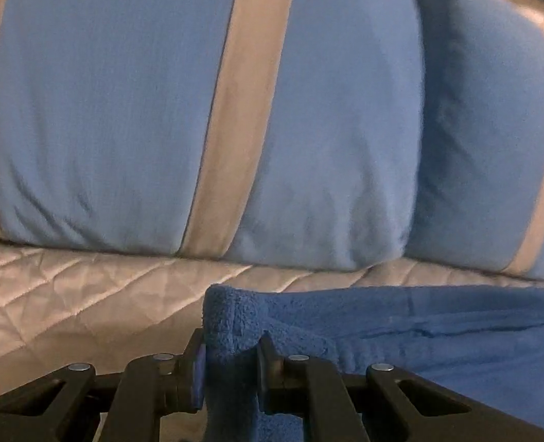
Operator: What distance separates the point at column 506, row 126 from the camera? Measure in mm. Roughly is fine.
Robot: 337
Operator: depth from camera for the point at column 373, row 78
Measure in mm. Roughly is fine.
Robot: 298
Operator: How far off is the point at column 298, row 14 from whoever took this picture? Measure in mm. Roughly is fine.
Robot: 262
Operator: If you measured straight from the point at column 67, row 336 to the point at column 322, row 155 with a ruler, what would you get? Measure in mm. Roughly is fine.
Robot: 231
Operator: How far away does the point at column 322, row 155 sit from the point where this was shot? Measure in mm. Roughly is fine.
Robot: 295
